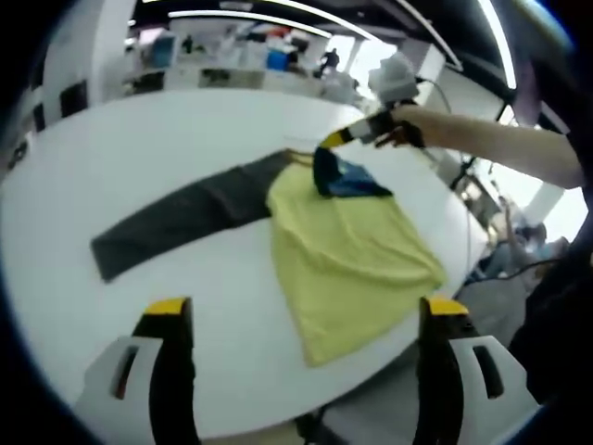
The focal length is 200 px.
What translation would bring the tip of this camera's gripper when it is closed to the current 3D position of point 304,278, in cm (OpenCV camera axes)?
(0.3, 3.3, 13.6)

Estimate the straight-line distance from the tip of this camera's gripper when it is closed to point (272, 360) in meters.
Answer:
0.128

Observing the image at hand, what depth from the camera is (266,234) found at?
0.980 feet

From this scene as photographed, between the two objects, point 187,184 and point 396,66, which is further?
point 187,184

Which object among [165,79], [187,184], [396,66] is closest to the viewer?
[396,66]

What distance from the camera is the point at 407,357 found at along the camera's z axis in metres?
0.210

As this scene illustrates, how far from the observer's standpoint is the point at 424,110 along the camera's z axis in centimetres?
20.5

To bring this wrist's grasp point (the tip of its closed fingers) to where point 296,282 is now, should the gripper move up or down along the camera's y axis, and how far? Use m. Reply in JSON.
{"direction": "down", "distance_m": 0.036}

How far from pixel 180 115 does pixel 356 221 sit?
2.061 feet

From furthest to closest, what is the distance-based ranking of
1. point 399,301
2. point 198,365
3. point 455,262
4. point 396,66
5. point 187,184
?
point 455,262 > point 187,184 > point 399,301 > point 396,66 > point 198,365

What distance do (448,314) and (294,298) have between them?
0.638 ft

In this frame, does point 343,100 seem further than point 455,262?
Yes

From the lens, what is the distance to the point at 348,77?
6.390 feet

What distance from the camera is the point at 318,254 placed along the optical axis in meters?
0.288

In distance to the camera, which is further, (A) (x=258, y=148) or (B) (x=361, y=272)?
(A) (x=258, y=148)

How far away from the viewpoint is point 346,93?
79.80 inches

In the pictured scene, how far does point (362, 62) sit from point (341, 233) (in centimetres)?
584.8

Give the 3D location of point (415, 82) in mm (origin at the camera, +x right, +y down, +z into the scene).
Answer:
(154, -186, 191)

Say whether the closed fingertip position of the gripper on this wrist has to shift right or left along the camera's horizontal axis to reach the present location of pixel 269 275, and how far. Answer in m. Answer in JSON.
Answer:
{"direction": "left", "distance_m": 0.044}

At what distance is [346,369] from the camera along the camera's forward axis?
0.188 m

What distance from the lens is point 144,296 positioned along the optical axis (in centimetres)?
17.0

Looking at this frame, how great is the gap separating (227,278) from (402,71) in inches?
14.43

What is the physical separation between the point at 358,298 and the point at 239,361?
18.3cm

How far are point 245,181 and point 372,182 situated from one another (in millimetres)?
309

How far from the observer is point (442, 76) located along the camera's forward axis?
9.646 ft

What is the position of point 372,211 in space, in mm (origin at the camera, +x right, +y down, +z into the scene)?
(151, -12, 414)

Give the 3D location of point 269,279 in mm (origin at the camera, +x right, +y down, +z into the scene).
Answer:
(-46, 82, 249)
